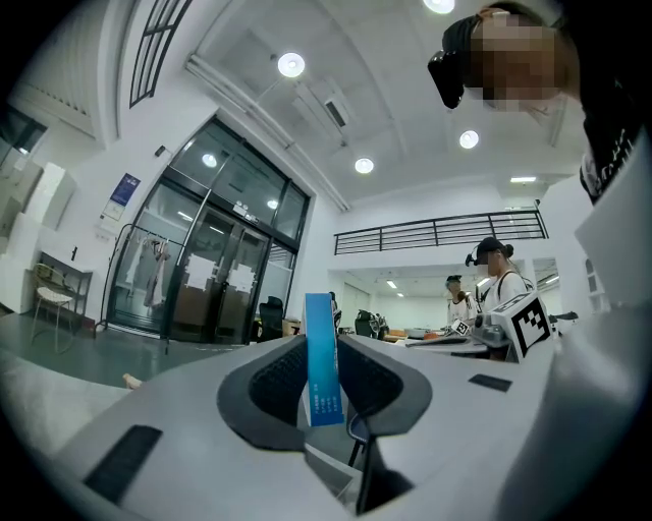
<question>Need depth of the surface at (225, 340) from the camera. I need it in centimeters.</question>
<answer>Looks like 247.1 cm.</answer>
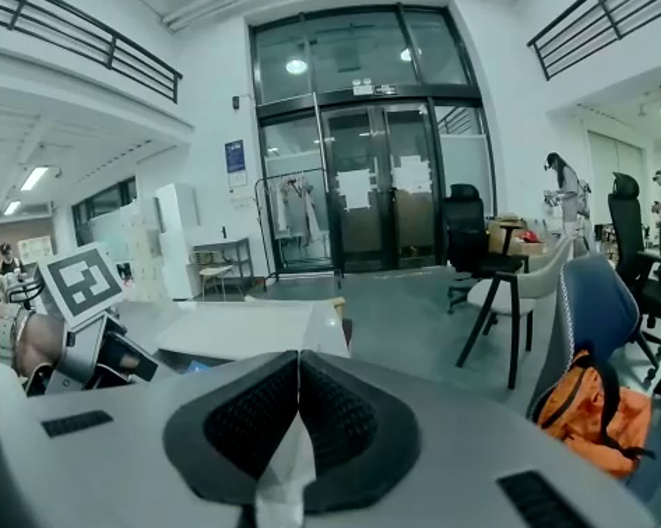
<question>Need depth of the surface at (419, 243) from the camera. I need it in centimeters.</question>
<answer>Looks like 302.6 cm.</answer>
